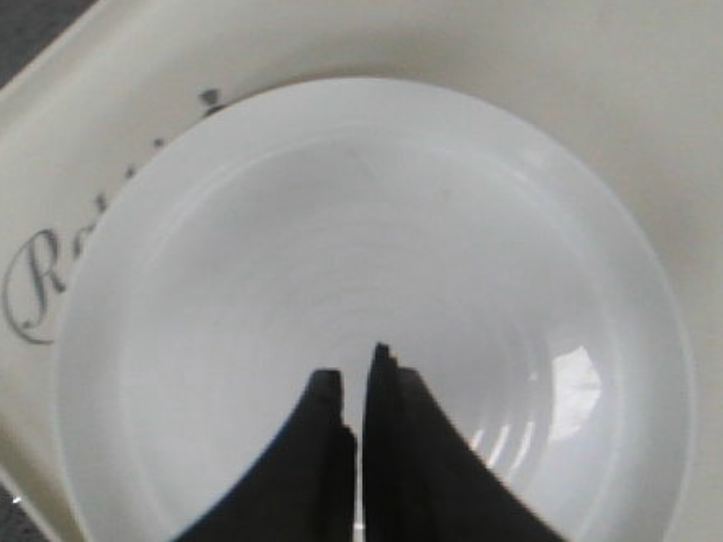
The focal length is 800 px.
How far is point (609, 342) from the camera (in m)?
0.237
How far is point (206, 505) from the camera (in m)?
0.247
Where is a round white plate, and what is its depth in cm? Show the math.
Location: (328, 219)
Opposite edges: (65, 322), (683, 332)
Size in the image = √((683 - 65)² + (332 - 322)²) = 618 px
Physical size ≈ 17.8 cm
Depth = focal length × physical size / size in the image = 800 × 17.8 / 618 = 23.0 cm
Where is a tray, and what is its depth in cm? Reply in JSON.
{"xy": [687, 36], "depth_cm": 24.9}
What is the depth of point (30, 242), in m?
0.256
